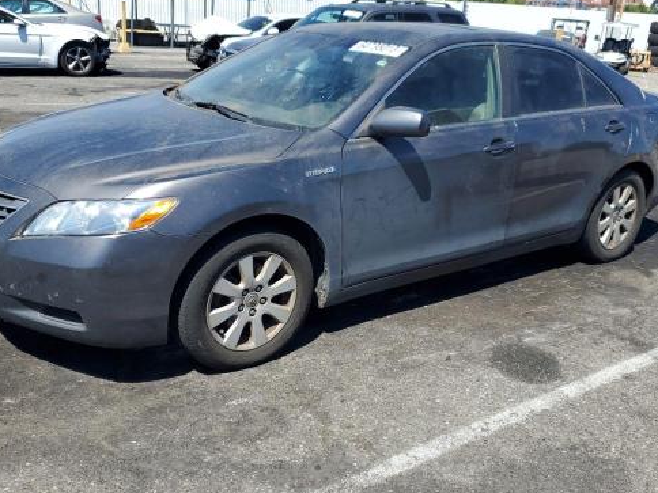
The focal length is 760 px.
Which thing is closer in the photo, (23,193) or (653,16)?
(23,193)

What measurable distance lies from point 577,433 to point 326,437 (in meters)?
1.10

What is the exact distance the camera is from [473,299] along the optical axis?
15.7 ft

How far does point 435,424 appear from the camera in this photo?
334 cm

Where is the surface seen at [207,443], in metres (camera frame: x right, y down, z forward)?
(-0.49, 0.80, 3.09)

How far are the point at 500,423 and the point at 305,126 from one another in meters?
1.70

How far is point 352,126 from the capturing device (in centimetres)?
379

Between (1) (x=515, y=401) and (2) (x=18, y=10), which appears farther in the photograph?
(2) (x=18, y=10)

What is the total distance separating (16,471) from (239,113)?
6.89 feet

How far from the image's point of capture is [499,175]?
4.40m

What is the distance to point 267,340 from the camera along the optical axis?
146 inches

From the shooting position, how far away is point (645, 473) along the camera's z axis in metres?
3.08

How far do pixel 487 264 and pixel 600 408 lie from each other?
153cm

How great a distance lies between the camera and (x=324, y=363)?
3821 millimetres

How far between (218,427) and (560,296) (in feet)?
8.62

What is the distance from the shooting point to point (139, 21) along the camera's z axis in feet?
90.6

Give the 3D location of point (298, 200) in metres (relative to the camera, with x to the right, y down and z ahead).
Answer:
(-0.14, -0.22, 3.56)

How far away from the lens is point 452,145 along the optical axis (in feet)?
13.6

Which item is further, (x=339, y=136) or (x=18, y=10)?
(x=18, y=10)

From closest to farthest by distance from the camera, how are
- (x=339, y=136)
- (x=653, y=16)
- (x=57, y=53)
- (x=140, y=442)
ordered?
(x=140, y=442) → (x=339, y=136) → (x=57, y=53) → (x=653, y=16)

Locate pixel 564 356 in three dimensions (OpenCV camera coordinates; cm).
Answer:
(126, 59, 407)

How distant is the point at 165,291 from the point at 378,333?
1.37 meters

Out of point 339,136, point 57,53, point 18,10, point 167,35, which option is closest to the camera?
point 339,136
